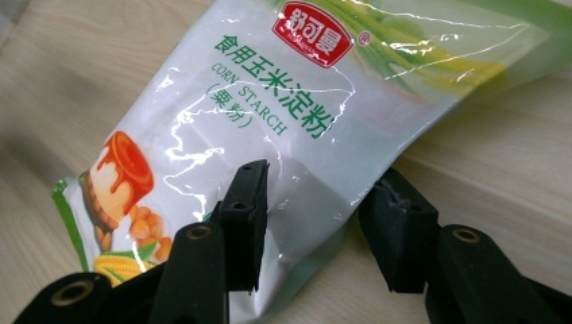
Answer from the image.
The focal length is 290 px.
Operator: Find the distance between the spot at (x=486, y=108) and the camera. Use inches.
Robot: Approximately 4.4 in.
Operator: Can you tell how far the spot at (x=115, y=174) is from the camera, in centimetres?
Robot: Approximately 9.8 cm.
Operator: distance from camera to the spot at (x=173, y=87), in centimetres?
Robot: Approximately 11.0 cm.
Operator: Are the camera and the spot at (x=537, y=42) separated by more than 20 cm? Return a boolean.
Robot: False
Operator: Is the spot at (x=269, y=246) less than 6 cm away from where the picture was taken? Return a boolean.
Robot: False
